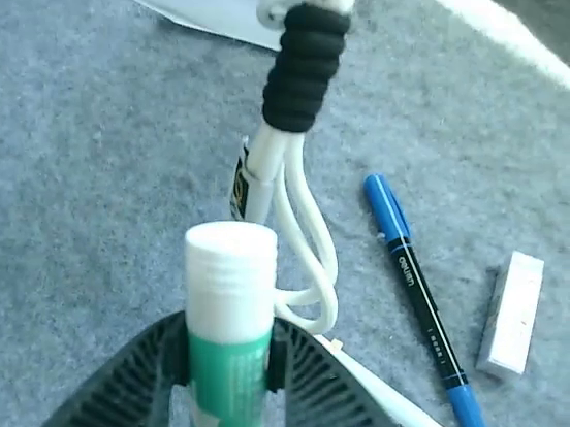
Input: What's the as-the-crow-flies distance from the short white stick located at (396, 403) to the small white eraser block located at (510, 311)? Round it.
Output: 3 inches
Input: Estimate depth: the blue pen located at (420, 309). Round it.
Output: 9 inches
